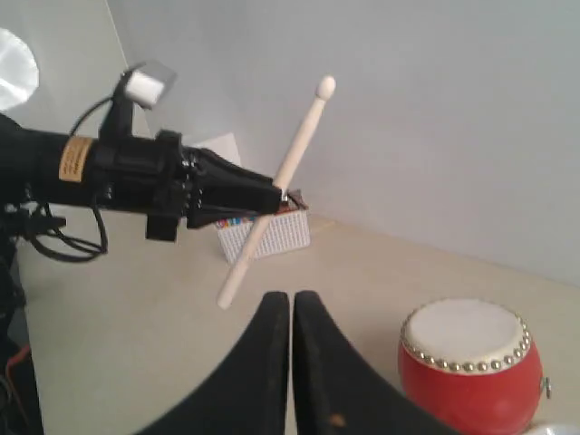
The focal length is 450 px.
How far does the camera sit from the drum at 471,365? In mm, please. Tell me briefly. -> Maybe 419 mm.
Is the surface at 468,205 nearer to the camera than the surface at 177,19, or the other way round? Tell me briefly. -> Should be the surface at 468,205.
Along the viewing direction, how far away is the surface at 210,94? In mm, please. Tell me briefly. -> Approximately 1559 mm.
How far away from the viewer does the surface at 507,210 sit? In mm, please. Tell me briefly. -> Depth: 720 mm.
